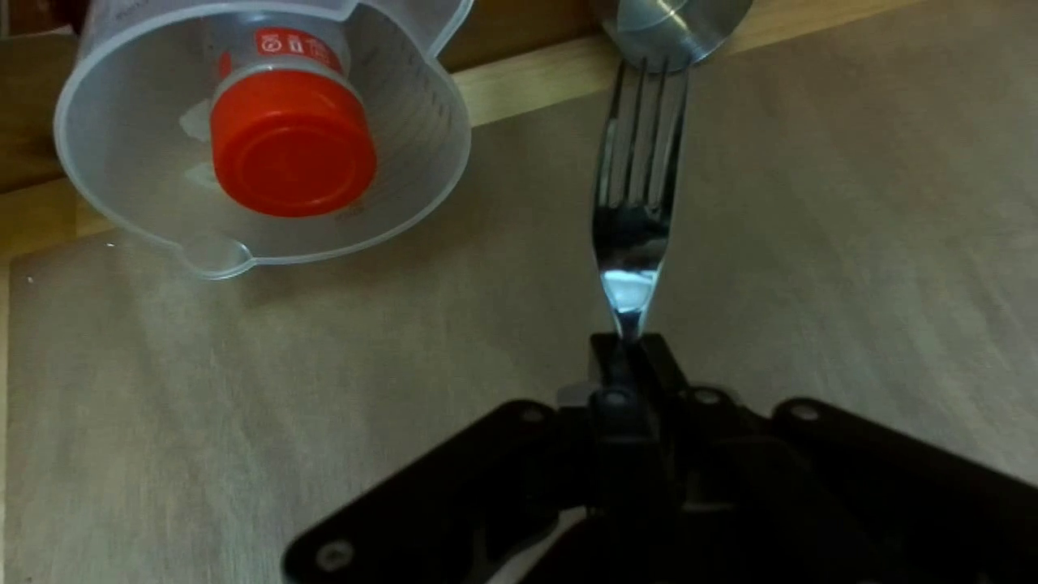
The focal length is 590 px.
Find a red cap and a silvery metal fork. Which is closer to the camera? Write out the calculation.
Red cap: at (293, 148), depth: about 19.8 cm
Silvery metal fork: at (625, 276), depth: about 16.9 cm
Depths: 16.9 < 19.8
Closer to the camera: silvery metal fork
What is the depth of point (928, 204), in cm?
30.1
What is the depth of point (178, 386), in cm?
28.9
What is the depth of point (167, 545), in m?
0.26
